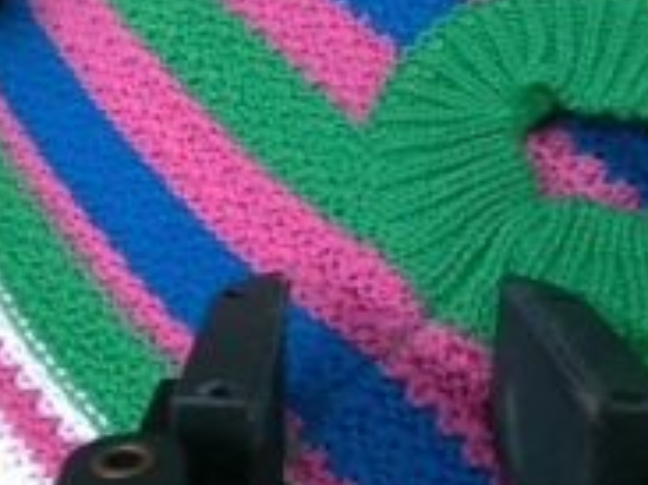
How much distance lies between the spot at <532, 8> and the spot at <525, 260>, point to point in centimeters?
4 centimeters
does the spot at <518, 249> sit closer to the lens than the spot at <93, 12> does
Yes
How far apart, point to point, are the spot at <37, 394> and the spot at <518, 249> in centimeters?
7 centimeters
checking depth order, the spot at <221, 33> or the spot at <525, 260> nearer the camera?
The spot at <525, 260>
